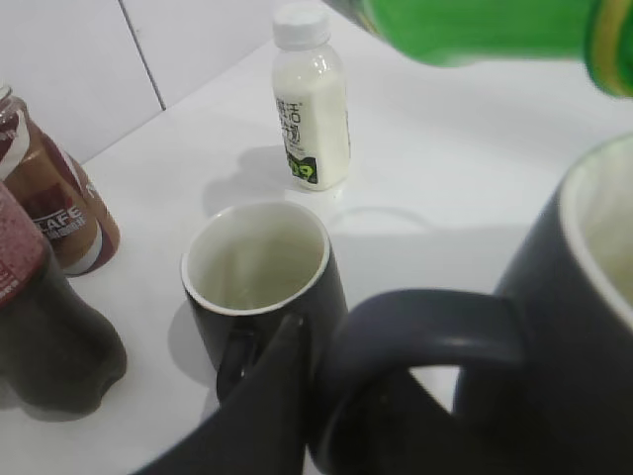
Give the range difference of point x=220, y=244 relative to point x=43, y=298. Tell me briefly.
It's 4.0 centimetres deeper.
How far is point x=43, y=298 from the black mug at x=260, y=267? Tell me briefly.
12.1 centimetres
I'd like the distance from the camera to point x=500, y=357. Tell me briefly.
It's about 7.2 centimetres away.
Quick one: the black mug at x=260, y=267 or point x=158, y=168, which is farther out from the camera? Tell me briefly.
I'd go with point x=158, y=168.
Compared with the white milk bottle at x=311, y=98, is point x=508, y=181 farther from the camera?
Yes
